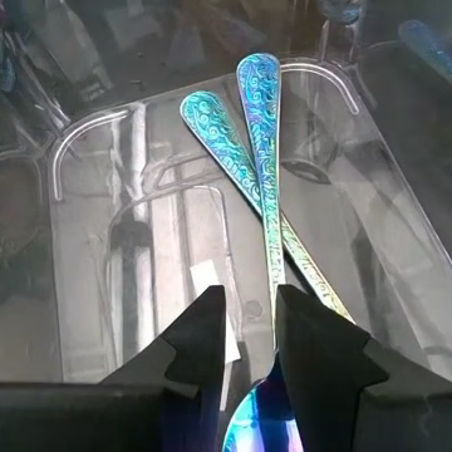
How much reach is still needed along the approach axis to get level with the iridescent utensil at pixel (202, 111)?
11.2 cm in the pointing direction.
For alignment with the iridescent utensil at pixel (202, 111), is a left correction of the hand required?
Yes.
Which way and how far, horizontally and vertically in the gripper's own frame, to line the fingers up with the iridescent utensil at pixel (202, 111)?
The gripper should go 1.4 cm left and 4.2 cm up.
